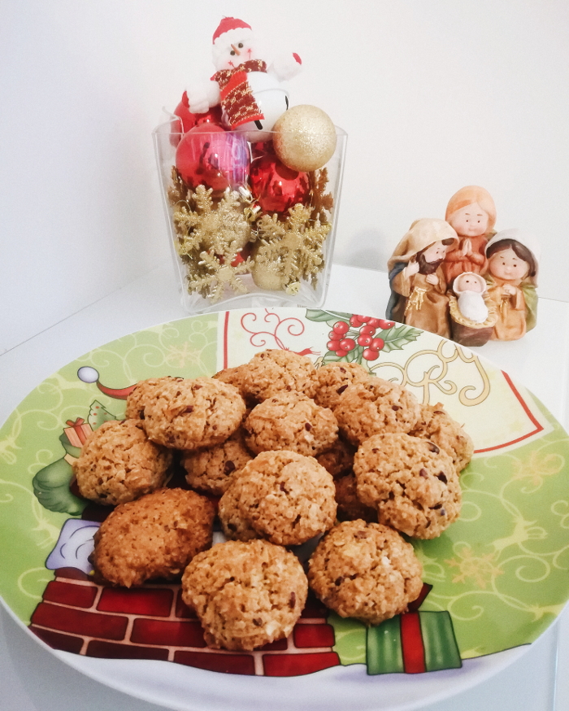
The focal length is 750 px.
Operator: Which is nearer to the camera, would you say: pixel (455, 172) or the oatmeal cookie at (245, 594)? Answer in a sentence.
Robot: Comparing pixel (455, 172) and the oatmeal cookie at (245, 594), the smaller distance from the camera belongs to the oatmeal cookie at (245, 594).
Operator: How far would I have to move to get from the red ball ornament at (213, 158) to the joseph figurine at (422, 276) in a straight line? Report lengths in cm. Answer in a sentence.
Robot: The distance of the red ball ornament at (213, 158) from the joseph figurine at (422, 276) is about 18.4cm.
Operator: How far is the red ball ornament at (213, 158) from me, looking through this camera? Report lengths in cm. Answer in a sentence.
Robot: From where the picture was taken, the red ball ornament at (213, 158) is about 53.5cm away.
Operator: What distance is pixel (363, 23) from the camera at? Report lengths in cm. Answer in a sentence.
Robot: The camera sees pixel (363, 23) at a depth of 63.9cm.
Operator: Would you say pixel (537, 87) or the gold glitter ball ornament at (304, 137) is farther from the camera? Answer in a sentence.
Robot: Out of pixel (537, 87) and the gold glitter ball ornament at (304, 137), the one further from the camera is pixel (537, 87).
Operator: Need depth of the joseph figurine at (422, 276) from the camera. Report lengths in cm. Answer in a sentence.
Robot: The joseph figurine at (422, 276) sits 58.7cm from the camera.
